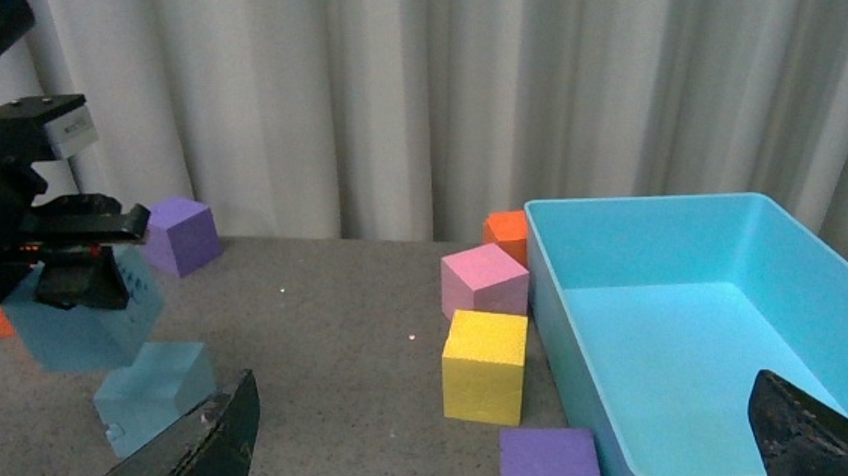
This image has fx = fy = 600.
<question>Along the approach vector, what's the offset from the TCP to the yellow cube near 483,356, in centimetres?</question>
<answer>25.7 centimetres</answer>
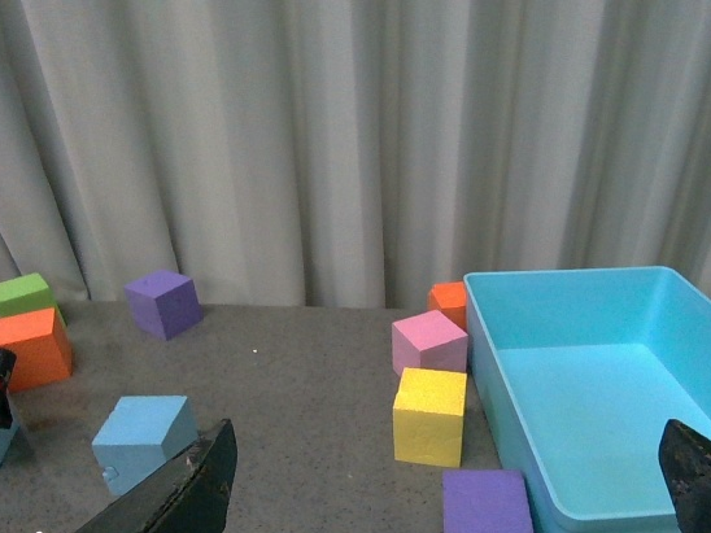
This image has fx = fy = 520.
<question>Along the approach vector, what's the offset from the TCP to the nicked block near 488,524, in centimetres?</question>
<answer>14.8 centimetres</answer>
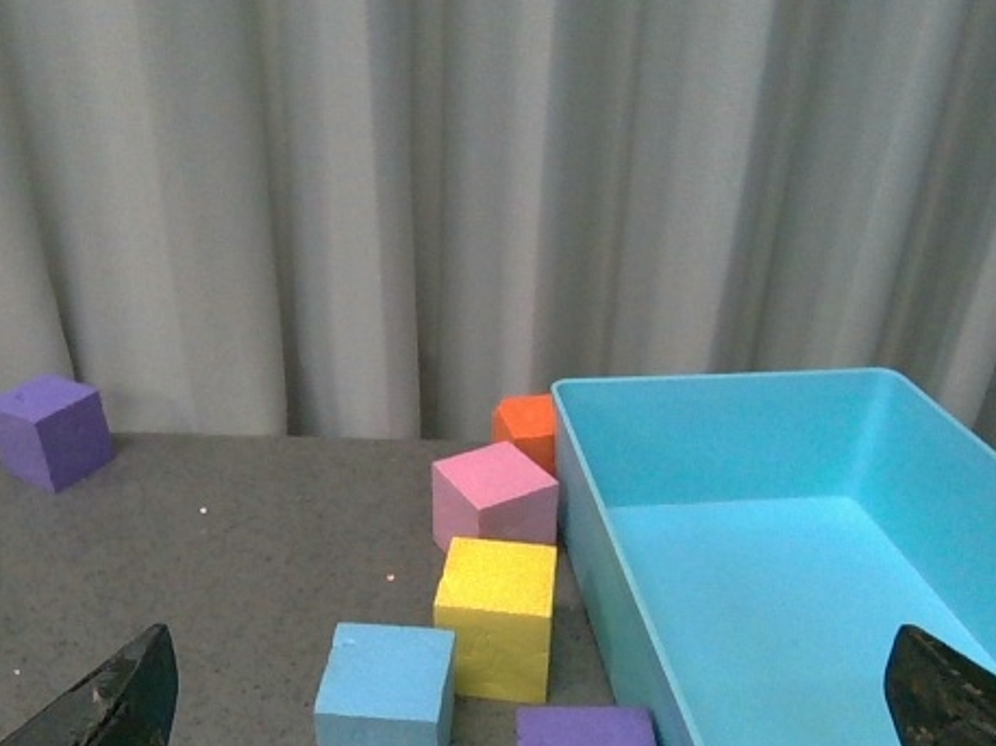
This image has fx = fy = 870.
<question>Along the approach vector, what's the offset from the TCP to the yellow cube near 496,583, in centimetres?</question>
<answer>27.7 centimetres</answer>
